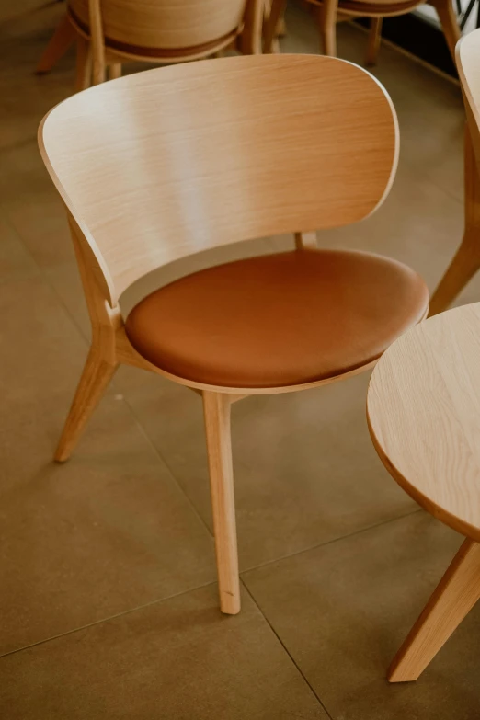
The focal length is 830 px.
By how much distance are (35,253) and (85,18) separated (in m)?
0.75

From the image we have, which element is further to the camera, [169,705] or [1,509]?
[1,509]

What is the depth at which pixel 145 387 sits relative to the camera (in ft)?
6.65

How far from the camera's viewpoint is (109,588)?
1549 millimetres

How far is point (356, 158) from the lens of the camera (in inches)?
62.4

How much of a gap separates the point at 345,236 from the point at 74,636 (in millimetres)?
1555

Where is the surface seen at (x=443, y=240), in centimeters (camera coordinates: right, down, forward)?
(63, -37, 258)

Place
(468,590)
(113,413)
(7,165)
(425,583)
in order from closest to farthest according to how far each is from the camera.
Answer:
(468,590) → (425,583) → (113,413) → (7,165)

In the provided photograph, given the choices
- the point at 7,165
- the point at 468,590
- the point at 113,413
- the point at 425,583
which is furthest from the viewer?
the point at 7,165

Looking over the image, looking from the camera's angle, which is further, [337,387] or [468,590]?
[337,387]

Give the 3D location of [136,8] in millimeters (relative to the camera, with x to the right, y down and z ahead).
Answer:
(-297, -1007, 2375)

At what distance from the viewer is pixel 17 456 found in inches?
71.9

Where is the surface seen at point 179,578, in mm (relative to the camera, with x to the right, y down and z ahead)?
(-114, 414, 1566)

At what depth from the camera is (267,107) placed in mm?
1583

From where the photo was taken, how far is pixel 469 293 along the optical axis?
7.55ft

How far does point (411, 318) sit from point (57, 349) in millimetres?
1052

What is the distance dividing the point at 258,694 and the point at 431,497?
0.66 metres

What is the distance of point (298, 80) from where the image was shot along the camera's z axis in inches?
62.1

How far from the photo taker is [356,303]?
144 centimetres

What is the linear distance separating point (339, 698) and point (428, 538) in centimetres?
40

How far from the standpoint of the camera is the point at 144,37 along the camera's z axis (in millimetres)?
2455

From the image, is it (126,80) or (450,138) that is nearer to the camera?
(126,80)

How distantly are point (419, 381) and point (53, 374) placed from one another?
1.23 meters
